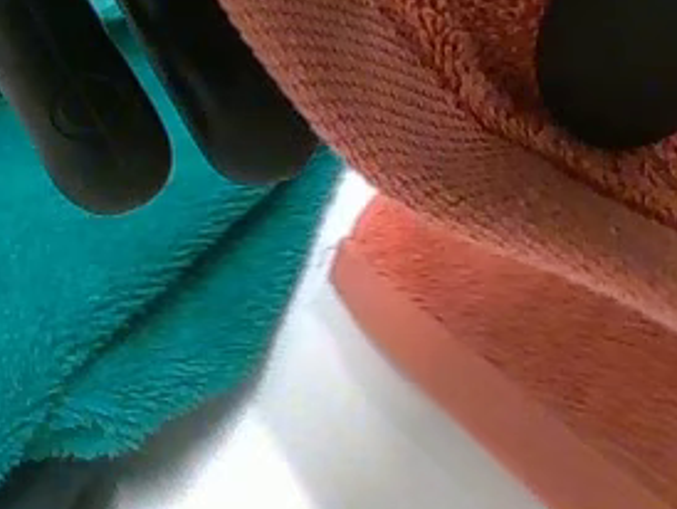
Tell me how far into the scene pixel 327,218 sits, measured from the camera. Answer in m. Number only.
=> 0.286
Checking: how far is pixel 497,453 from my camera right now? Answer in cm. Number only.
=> 20.3
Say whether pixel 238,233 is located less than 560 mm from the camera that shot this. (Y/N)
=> Y
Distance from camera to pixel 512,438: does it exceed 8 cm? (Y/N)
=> Y
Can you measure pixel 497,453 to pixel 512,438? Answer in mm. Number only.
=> 6
